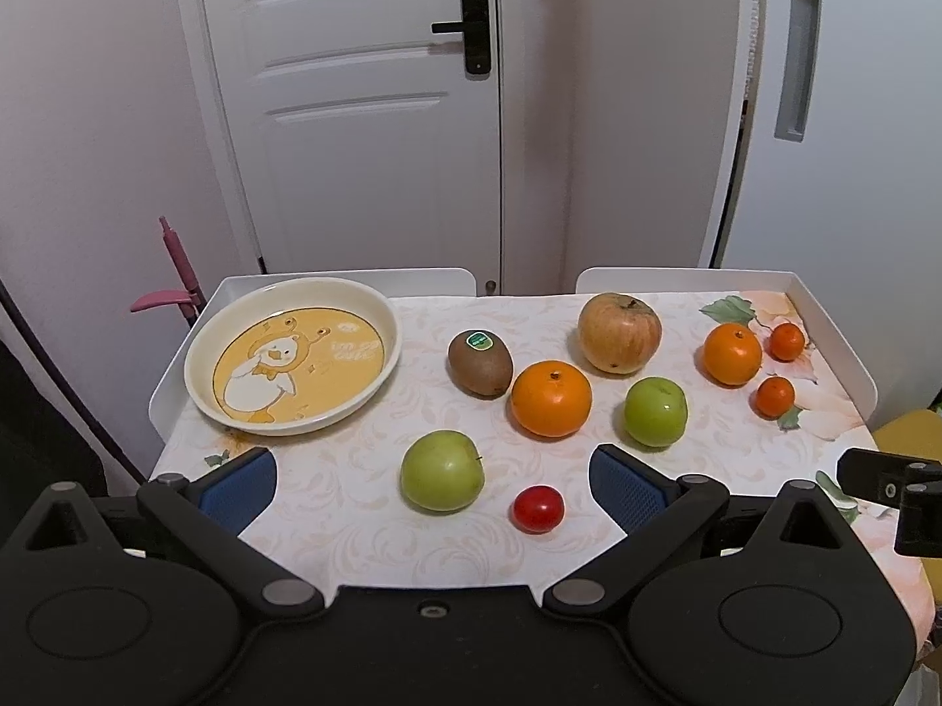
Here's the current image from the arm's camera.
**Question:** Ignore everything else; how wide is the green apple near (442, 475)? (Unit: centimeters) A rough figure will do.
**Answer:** Maybe 5 cm.

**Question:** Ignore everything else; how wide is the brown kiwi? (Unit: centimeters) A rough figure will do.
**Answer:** Maybe 5 cm.

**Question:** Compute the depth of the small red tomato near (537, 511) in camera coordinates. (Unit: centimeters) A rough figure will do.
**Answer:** I'd say 30 cm.

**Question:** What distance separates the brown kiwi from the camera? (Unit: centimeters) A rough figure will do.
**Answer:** Roughly 39 cm.

